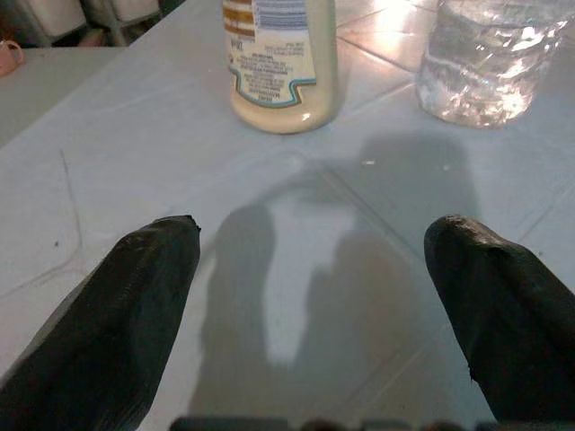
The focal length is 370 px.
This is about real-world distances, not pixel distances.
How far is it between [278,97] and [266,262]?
8.2 cm

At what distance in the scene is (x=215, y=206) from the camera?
159 millimetres

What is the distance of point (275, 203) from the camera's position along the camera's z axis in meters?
0.158

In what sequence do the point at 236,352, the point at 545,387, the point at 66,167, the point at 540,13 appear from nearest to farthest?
the point at 545,387, the point at 236,352, the point at 540,13, the point at 66,167

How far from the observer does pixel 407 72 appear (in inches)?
9.39

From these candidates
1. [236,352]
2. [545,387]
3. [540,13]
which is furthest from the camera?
[540,13]

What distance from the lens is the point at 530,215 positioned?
14.8 centimetres

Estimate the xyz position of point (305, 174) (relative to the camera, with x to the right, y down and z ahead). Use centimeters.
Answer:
(0.7, -1.9, 17.0)

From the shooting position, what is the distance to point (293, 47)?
6.06 inches

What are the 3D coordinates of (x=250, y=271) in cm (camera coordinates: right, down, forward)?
(-1.5, 2.1, 13.4)

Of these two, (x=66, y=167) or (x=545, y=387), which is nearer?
(x=545, y=387)

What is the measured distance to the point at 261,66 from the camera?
16.4 centimetres

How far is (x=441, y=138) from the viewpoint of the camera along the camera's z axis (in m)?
0.185

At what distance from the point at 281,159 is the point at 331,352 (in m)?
0.097

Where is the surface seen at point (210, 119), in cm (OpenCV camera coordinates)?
(-4.5, -5.4, 20.7)

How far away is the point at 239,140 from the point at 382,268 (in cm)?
10.2

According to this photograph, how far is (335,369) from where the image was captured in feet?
0.361

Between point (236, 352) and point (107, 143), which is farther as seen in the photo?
point (107, 143)

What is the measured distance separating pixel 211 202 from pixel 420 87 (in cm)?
13.5

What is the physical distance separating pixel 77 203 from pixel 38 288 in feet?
0.144

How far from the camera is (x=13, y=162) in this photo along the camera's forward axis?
195mm

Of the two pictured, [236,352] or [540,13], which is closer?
[236,352]

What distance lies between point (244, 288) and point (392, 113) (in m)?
0.133
